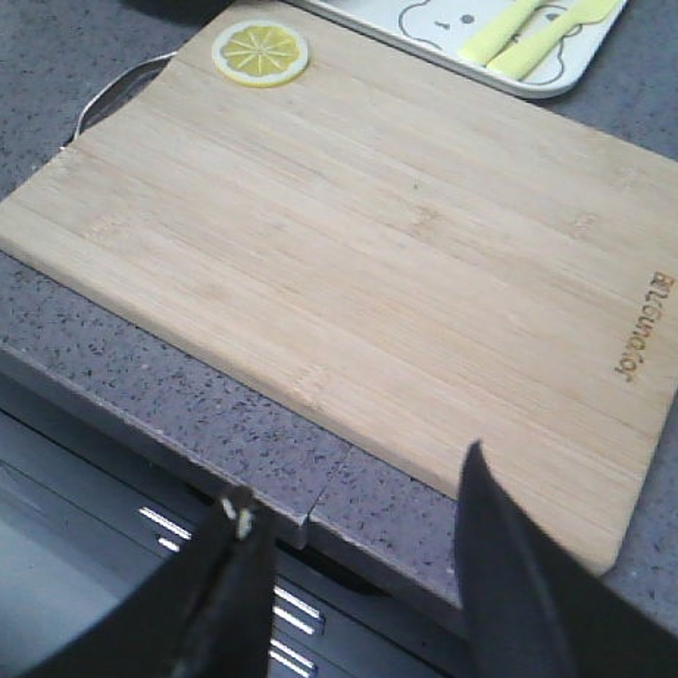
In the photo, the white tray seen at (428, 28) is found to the right of the gripper.
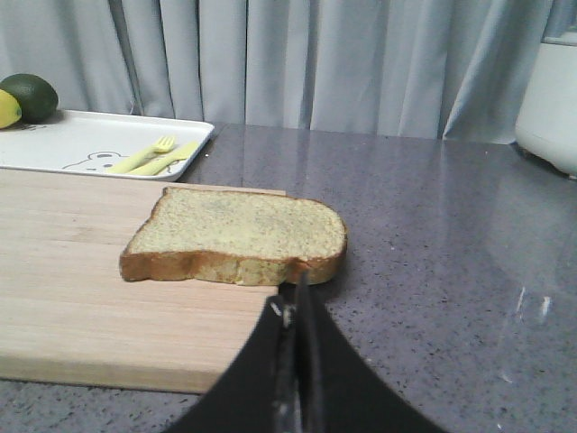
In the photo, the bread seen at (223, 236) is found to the left of the gripper.
